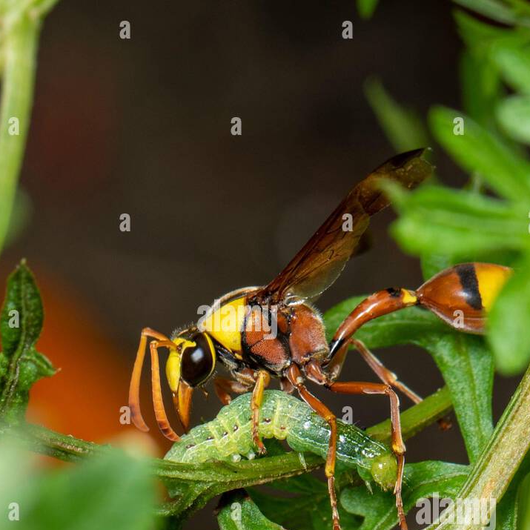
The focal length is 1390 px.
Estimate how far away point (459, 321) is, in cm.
9.5
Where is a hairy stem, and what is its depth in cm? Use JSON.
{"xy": [517, 425], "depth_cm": 8.0}
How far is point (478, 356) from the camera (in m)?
0.093
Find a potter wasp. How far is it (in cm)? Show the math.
Pixel: (300, 332)
Opposite edges: (132, 419), (508, 268)
Span in pixels = √((508 − 132)² + (419 − 268)²) = 405 px
Actual span ≈ 3.1 cm
Depth = focal length × actual span ÷ span in pixels = 1390 × 3.1 ÷ 405 = 10.6 cm
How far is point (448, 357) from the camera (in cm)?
9.4
